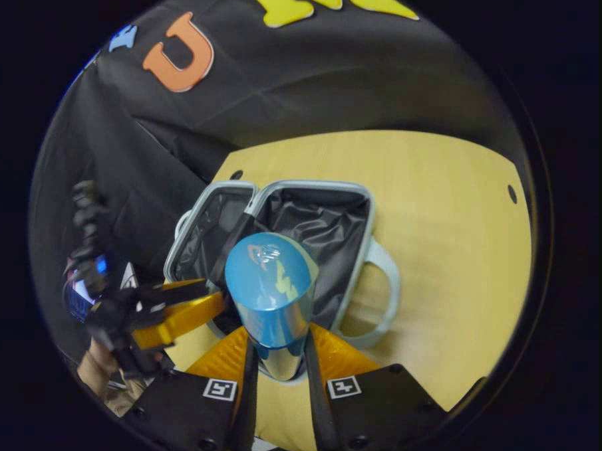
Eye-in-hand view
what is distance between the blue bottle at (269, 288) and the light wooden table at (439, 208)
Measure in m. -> 0.359 metres.
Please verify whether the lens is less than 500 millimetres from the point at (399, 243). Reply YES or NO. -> YES.
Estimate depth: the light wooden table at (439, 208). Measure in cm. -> 31.3 centimetres.
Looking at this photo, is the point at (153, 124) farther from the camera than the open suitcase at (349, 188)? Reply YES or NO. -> YES.
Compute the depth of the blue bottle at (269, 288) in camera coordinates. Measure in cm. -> 6.8 centimetres.
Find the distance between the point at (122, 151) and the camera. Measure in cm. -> 49.5 centimetres.
